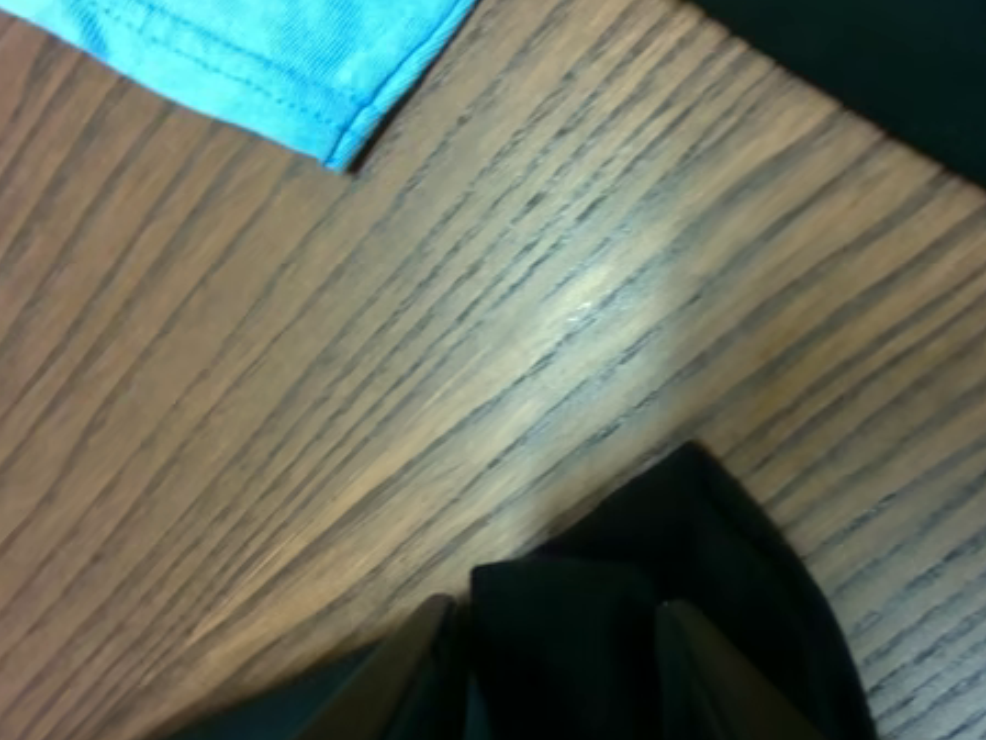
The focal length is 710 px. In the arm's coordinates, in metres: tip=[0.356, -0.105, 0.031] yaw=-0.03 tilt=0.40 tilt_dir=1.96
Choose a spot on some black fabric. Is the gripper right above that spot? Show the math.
Black fabric: pixel (930, 55)
Spot straight below the gripper: (591, 547)
Error right in the picture ≈ 0.054 m
Error up in the picture ≈ 0.085 m
Picture right, in the arm's axes = (cos(yaw), sin(yaw)) = (cos(-0.03), sin(-0.03)) = (1.000, -0.030)
Picture up, in the arm's axes = (-sin(yaw), cos(yaw)) = (0.030, 1.000)
Move = error right · picture right + error up · picture up = 0.054 · (1.000, -0.030) + 0.085 · (0.030, 1.000) = (0.057, 0.083) m
Target = tip + move = (0.356, -0.105) + (0.057, 0.083) = (0.413, -0.022) m
Distance to move = √(0.057² + 0.083²) = 0.101 m
Lined up (within 0.02 m)? 0.101 ≥ 0.02, so no
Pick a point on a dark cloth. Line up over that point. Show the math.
Dark cloth: pixel (534, 688)
Spot straight below the gripper: (591, 547)
Error right in the picture ≈ -0.009 m
Error up in the picture ≈ -0.026 m
Picture right, in the arm's axes = (cos(yaw), sin(yaw)) = (cos(-0.03), sin(-0.03)) = (1.000, -0.030)
Picture up, in the arm's axes = (-sin(yaw), cos(yaw)) = (0.030, 1.000)
Move = error right · picture right + error up · picture up = -0.009 · (1.000, -0.030) + (-0.026) · (0.030, 1.000) = (-0.010, -0.026) m
Target = tip + move = (0.356, -0.105) + (-0.010, -0.026) = (0.346, -0.131) m
Distance to move = √((-0.010)² + (-0.026)²) = 0.028 m
Lined up before moving (within 0.02 m)? 0.028 ≥ 0.02, so no
